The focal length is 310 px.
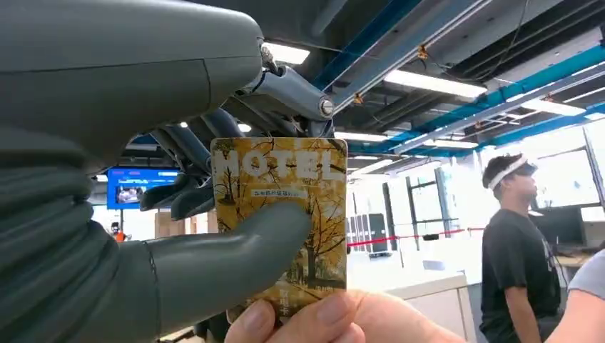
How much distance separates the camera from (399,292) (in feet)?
1.154
